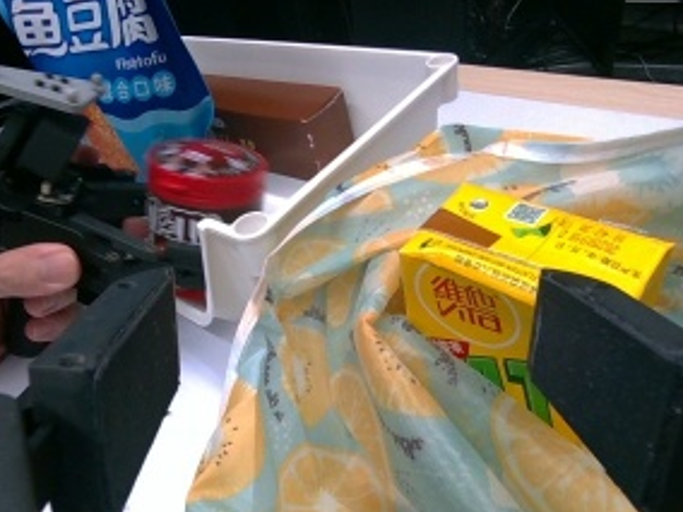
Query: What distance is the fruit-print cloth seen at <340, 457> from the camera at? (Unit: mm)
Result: 208 mm.
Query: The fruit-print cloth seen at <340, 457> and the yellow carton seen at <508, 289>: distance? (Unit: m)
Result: 0.108 m.
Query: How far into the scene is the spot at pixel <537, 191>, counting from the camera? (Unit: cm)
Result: 19.6 cm.
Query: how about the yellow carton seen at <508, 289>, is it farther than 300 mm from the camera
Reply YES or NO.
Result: NO.
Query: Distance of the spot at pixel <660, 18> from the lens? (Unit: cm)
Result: 189.0 cm.
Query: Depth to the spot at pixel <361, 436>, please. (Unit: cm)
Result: 18.2 cm.
